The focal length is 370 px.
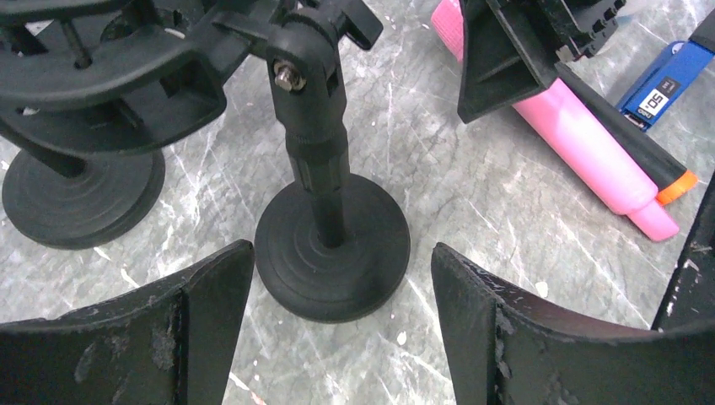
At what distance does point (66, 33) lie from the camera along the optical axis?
0.081m

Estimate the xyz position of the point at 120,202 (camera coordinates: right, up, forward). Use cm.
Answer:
(-17.0, 0.1, 25.9)

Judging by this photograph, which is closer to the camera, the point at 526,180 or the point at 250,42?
the point at 250,42

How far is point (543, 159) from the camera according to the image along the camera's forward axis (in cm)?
30.0

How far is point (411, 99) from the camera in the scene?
0.321m

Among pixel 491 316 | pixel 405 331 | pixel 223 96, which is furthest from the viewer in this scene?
pixel 405 331

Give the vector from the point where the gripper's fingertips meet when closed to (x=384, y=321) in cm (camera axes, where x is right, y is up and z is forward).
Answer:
(2.5, -6.1, 9.6)

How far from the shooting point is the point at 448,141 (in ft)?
0.999

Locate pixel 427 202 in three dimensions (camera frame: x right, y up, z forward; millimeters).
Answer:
(55, 2, 282)

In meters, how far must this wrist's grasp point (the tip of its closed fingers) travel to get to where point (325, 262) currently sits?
0.096

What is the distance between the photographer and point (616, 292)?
25.8cm

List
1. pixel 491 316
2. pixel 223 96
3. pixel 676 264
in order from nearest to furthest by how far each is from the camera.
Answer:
1. pixel 491 316
2. pixel 223 96
3. pixel 676 264

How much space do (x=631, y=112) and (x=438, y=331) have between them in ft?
0.752

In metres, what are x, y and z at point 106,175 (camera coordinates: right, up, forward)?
(-0.183, 0.021, 0.264)

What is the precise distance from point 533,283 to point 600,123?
0.445 feet

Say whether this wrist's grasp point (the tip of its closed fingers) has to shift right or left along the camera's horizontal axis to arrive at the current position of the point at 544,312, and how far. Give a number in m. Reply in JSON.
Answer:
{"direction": "right", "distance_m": 0.047}

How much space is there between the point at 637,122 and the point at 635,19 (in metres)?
0.164

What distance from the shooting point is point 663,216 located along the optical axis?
0.258 m

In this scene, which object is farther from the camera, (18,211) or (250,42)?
(18,211)

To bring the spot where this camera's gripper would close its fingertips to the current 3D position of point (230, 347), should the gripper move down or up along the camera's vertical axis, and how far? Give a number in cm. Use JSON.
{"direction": "down", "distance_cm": 3.1}

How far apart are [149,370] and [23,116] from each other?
0.281ft

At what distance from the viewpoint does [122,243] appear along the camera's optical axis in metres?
0.262

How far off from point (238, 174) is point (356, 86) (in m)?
0.129

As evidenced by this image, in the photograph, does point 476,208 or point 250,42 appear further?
point 476,208

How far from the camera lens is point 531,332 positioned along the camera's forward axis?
0.212 ft

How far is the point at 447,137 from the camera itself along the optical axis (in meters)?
0.306

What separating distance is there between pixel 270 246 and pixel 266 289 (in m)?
0.031
